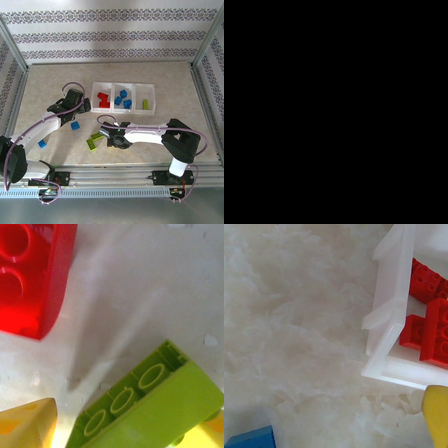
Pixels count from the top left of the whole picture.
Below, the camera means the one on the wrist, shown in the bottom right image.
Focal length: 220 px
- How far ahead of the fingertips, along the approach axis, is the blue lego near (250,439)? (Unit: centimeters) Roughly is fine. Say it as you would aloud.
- Five centimetres.
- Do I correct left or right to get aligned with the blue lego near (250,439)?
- Left.
